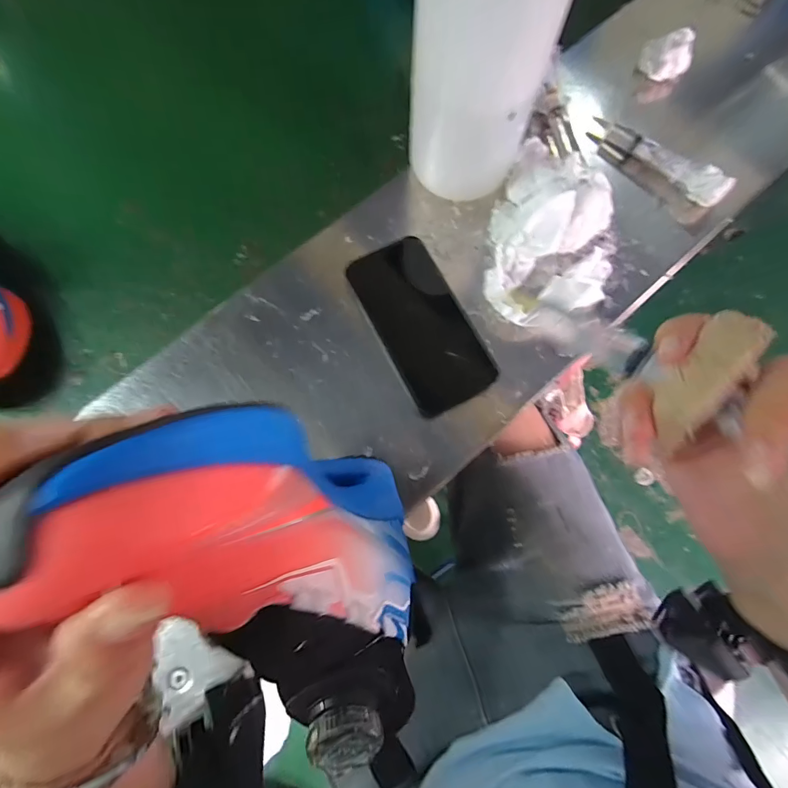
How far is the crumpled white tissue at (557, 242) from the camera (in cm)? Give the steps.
Opposite edges: (524, 158), (524, 326)
Real size ≈ 13.9 cm
Size in pixels = 326 - 158 = 168 px
Focal length ≈ 400 px
Depth = focal length · real size / size in pixels = 400 · 13.9 / 168 = 33.1 cm
